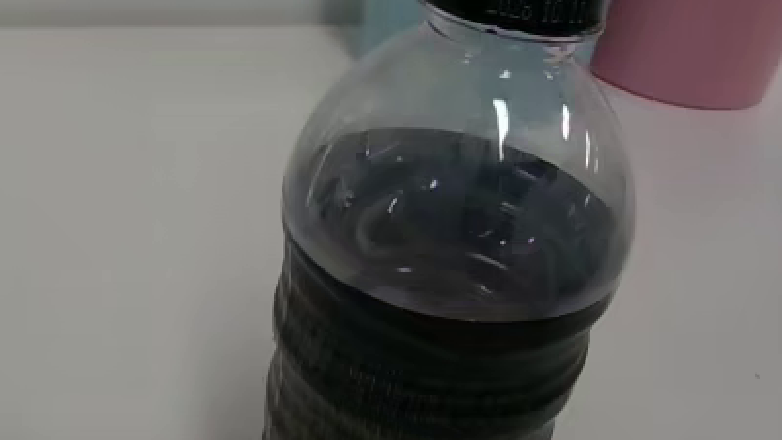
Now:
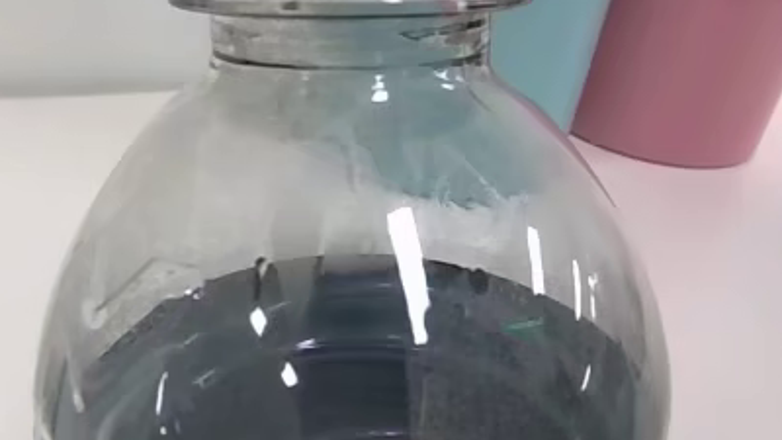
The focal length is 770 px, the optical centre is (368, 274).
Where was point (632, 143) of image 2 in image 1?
[650, 85]
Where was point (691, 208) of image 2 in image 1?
[698, 142]
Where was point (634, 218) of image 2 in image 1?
[644, 148]
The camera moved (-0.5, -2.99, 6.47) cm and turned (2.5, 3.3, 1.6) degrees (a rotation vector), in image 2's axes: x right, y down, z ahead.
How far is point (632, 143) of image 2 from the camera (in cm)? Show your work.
In image 1: (650, 85)
Lens distortion: small
With the camera's turn undone = (650, 85) rotated by (-2.5, -3.3, -1.6) degrees = (593, 117)
Disparity in x = 593 - 632 = -39 px
Pixels from centre = 593 - 368 = 225 px
Depth = (focal length × move right - pixels from centre × move ahead) / disparity = (770 × (-0.5) - 225 × 6.47) / (-39) = (-385 - 1455.75) / (-39) = -1840.75 / (-39) = 47.2 cm
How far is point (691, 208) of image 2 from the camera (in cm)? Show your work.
In image 1: (698, 142)
Lens distortion: small
With the camera's turn undone = (698, 142) rotated by (-2.5, -3.3, -1.6) degrees = (642, 171)
Disparity in x = 642 - 691 = -49 px
Pixels from centre = 642 - 368 = 274 px
Depth = (focal length × move right - pixels from centre × move ahead) / disparity = (770 × (-0.5) - 274 × 6.47) / (-49) = (-385 - 1772.78) / (-49) = -2157.78 / (-49) = 44.0 cm
